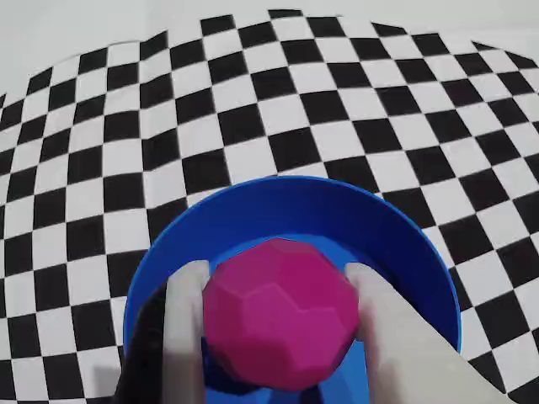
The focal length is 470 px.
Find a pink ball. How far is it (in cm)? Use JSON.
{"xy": [281, 319], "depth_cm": 9.1}
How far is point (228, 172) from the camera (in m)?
0.198
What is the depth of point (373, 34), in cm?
24.9
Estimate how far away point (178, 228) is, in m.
0.145
